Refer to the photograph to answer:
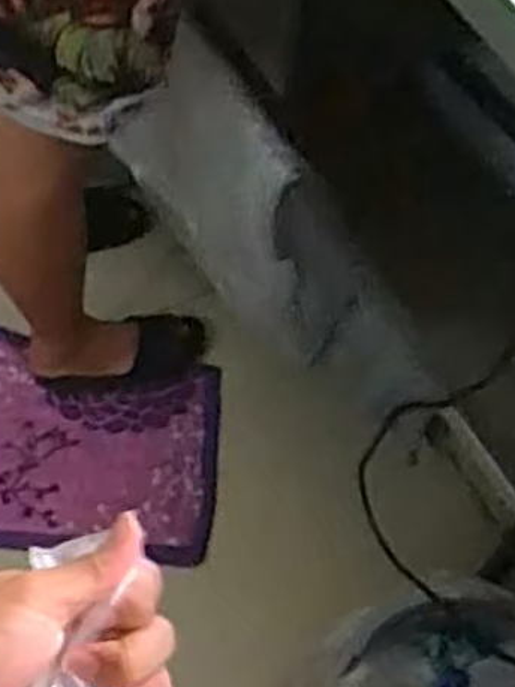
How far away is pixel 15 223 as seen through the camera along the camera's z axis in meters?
1.61

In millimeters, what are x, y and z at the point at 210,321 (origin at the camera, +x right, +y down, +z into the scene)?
(-72, -32, 1627)

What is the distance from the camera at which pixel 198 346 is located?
161.5 cm

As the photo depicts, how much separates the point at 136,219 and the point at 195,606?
659 millimetres

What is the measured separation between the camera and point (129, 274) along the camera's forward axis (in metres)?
1.69

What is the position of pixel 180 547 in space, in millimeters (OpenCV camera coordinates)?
(-106, 279, 1469)

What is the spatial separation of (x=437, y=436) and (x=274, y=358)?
0.39 meters

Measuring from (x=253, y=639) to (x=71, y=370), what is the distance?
490 millimetres

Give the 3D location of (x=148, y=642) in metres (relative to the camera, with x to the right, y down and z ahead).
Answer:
(-0.045, 0.124, 0.440)

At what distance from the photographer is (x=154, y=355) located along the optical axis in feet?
5.26

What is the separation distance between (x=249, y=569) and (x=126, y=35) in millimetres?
720

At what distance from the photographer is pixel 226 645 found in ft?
4.36

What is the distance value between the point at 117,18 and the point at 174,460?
2.356 ft

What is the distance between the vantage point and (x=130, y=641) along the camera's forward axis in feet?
1.43

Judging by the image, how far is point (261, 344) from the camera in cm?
159.5

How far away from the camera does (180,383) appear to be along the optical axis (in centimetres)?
159.2

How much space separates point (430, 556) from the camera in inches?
50.53

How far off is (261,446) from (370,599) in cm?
30.7
